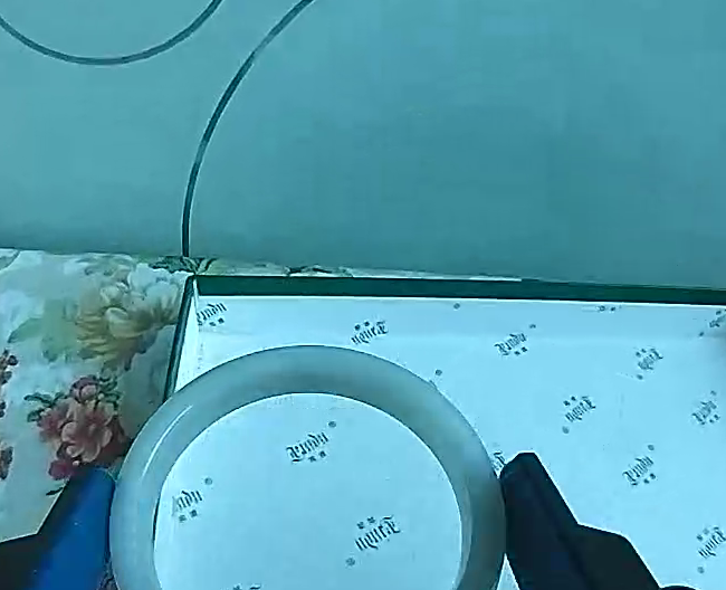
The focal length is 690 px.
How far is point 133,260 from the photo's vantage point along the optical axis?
36.5cm

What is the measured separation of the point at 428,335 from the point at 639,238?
0.177 metres

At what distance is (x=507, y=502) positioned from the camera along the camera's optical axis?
4.35 inches

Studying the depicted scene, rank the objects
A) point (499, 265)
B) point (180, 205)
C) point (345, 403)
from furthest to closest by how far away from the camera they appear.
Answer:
point (499, 265)
point (180, 205)
point (345, 403)

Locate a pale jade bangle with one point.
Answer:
(144, 559)

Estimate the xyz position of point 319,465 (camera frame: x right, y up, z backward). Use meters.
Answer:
(-0.017, -0.070, -0.277)

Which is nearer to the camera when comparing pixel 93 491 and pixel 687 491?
pixel 93 491

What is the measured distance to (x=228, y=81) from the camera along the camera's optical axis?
344 mm

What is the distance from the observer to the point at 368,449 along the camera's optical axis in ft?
0.939

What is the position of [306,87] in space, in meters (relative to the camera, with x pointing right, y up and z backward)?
(-0.029, 0.109, -0.349)

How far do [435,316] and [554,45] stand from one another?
15.6 cm

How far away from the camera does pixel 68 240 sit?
1.342 ft

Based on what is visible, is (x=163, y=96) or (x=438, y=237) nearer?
(x=163, y=96)

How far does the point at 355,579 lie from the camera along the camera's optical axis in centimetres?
24.1

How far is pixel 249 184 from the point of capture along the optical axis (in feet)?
1.271

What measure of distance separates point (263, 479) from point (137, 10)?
0.775ft

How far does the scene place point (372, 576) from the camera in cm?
24.3

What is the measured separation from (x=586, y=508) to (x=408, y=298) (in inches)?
5.00
